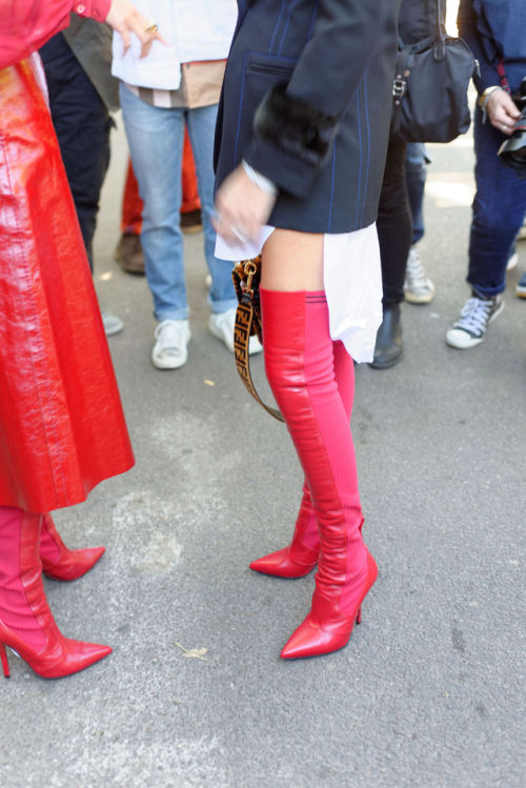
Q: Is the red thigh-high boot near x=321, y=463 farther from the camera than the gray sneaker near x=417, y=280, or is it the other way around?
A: gray sneaker
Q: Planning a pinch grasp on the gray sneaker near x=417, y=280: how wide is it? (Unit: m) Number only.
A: 0.08
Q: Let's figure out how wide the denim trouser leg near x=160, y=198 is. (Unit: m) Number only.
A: 0.22
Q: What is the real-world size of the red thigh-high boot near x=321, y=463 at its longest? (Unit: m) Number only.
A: 0.72
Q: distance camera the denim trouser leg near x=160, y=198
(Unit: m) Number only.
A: 3.33
